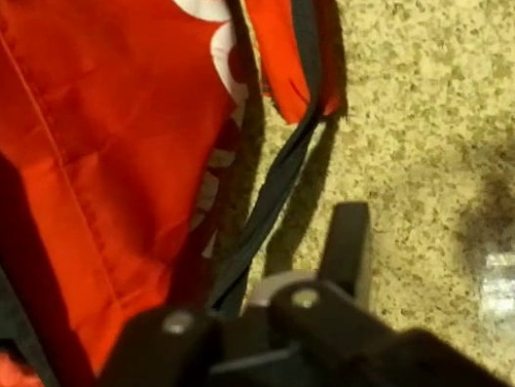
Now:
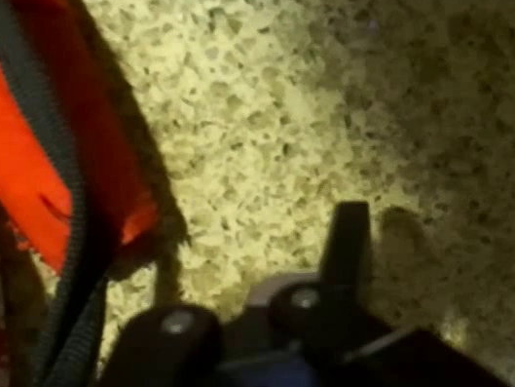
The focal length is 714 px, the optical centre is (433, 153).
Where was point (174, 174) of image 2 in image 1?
[350, 81]
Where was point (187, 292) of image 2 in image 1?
[337, 142]
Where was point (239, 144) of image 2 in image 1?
[388, 77]
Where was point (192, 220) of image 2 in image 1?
[351, 107]
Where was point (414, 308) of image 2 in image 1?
[452, 188]
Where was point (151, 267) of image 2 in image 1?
[322, 124]
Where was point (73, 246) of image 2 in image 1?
[306, 115]
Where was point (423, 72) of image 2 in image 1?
[496, 71]
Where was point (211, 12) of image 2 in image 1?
[396, 4]
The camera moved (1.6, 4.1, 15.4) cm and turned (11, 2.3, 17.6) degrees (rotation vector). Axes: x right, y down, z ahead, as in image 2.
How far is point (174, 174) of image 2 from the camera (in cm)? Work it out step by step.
Match in image 1: (350, 81)
Lens distortion: small
Without the rotation = (350, 81) rotated by (-11, -2.3, -17.6) degrees = (324, 250)
Parallax in x = 324 - 174 = 150 px
Pixels from centre = 324 - 433 = -109 px
Depth = (focal length · move right - pixels from centre · move ahead) / parallax = (714 · 1.6 - (-109) · 15.4) / 150 = (1142.4 - (-1678.6)) / 150 = 2821 / 150 = 18.8 cm
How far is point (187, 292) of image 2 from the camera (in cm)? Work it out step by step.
Match in image 1: (337, 142)
Lens distortion: small
Without the rotation = (337, 142) rotated by (-11, -2.3, -17.6) degrees = (328, 314)
Parallax in x = 328 - 187 = 141 px
Pixels from centre = 328 - 433 = -105 px
Depth = (focal length · move right - pixels from centre · move ahead) / parallax = (714 · 1.6 - (-105) · 15.4) / 141 = (1142.4 - (-1617)) / 141 = 2759.4 / 141 = 19.6 cm
